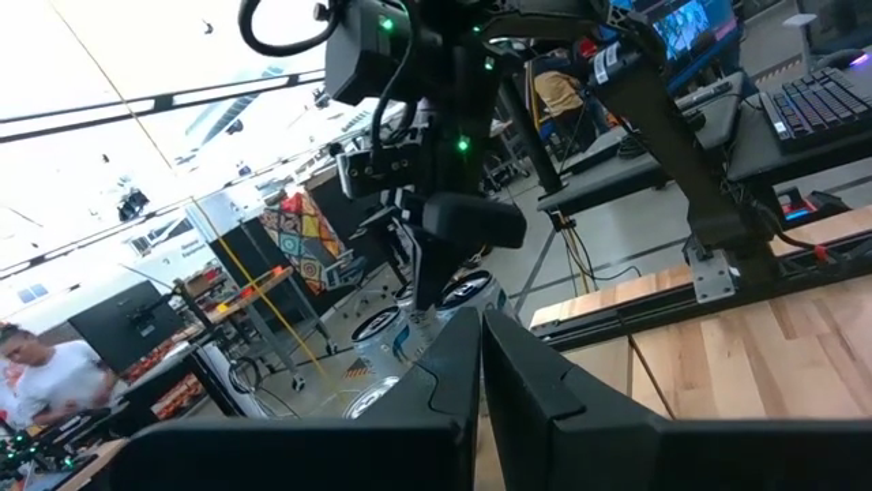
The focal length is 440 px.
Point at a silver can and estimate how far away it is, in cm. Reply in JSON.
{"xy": [388, 343], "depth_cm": 38.3}
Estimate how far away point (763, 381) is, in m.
0.493
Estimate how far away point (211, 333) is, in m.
3.128
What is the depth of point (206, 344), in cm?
308.9
